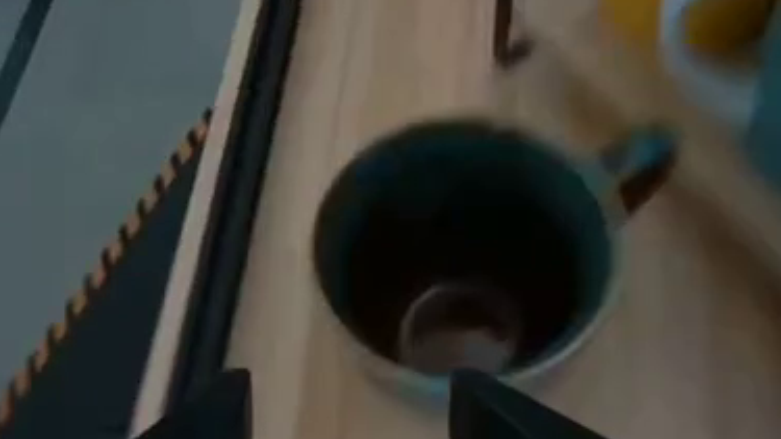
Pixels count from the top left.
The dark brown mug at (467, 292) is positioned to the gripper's right.
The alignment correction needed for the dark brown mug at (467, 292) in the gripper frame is 0.06 m right and 0.05 m down.
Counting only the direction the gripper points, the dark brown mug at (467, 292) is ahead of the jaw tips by 0.18 m.
